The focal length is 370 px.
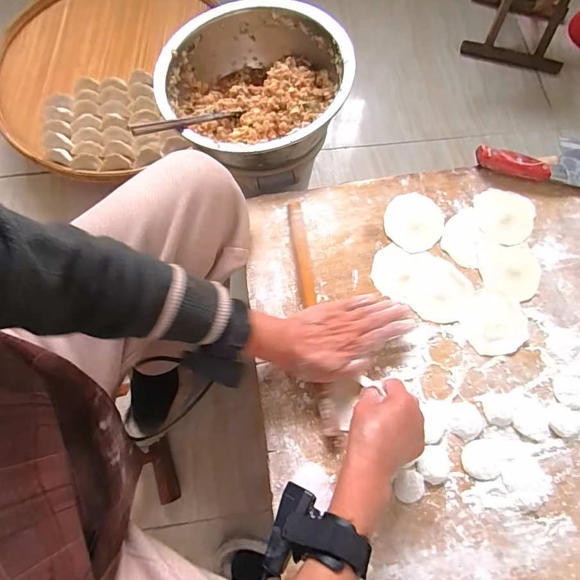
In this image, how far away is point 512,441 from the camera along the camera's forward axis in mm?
434

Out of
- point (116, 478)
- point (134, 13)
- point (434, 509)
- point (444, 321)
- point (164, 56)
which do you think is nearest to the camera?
point (116, 478)

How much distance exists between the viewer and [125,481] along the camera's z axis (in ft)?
1.188

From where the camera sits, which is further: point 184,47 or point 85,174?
point 85,174

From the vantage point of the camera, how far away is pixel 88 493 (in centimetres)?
32.9

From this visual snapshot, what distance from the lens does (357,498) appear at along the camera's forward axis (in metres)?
0.313

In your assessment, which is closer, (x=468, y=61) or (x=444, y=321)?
(x=444, y=321)

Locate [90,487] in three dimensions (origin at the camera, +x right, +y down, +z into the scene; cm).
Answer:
(-18.1, 17.9, 33.2)

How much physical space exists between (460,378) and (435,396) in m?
0.039

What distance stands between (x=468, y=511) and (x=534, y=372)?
0.187m

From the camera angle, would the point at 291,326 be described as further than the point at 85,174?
No

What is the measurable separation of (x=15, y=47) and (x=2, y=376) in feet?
3.365

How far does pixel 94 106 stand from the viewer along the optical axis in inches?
31.70

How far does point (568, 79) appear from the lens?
1.007 metres

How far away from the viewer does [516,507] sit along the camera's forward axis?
414 mm

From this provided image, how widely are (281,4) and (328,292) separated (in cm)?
47.5

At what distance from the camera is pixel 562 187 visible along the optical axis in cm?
52.9

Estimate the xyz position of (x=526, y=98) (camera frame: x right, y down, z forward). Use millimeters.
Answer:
(659, -533, 1019)

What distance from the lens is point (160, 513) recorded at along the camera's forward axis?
689mm

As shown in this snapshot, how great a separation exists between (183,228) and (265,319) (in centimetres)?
14.5

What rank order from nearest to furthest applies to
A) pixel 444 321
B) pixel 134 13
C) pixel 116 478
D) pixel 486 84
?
pixel 116 478 → pixel 444 321 → pixel 134 13 → pixel 486 84

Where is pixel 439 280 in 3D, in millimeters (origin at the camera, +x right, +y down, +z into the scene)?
(200, -13, 491)

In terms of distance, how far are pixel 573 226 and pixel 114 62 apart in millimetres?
1017
